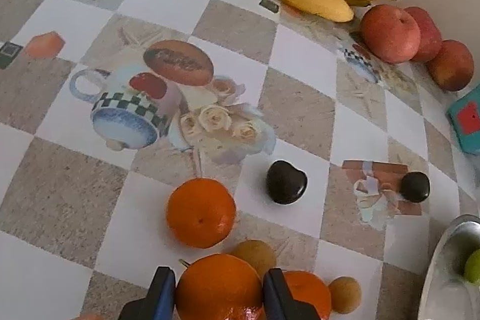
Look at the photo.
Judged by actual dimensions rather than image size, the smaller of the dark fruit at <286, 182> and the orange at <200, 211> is the dark fruit.
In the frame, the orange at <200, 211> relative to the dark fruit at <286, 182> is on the left.
